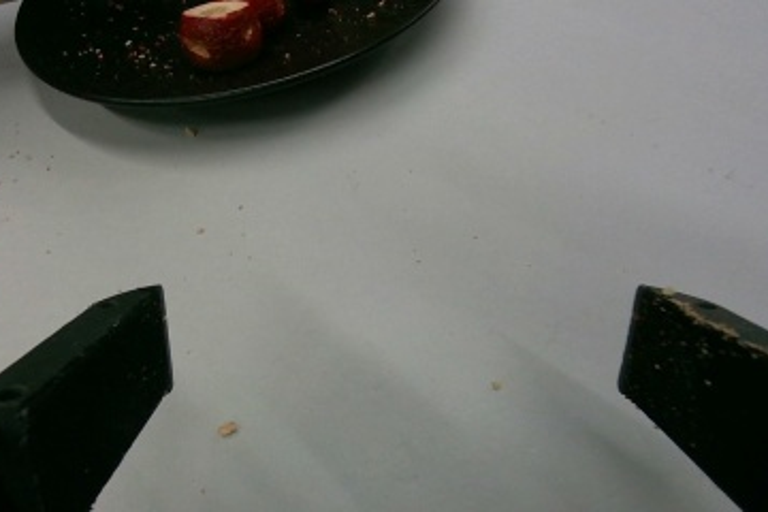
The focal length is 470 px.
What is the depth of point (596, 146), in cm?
15.6
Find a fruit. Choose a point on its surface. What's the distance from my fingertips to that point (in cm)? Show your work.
Where the fingertips would meet: at (387, 282), depth ~ 11.2 cm
Fruit: at (220, 33), depth ~ 17.2 cm
Ahead = object depth - fingertip depth = 17.2 - 11.2 = 6.0 cm
Right of the fingertips ~ -5.7 cm
Down from the fingertips ~ -9.0 cm
Total distance = sqrt(ahead**2 + right**2 + down**2) = sqrt(6.0**2 + (-5.7)**2 + (-9.0)**2) = 12.2 cm
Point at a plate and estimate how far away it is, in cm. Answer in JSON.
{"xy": [114, 65], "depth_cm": 19.4}
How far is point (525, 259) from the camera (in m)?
0.14
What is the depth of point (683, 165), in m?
0.15
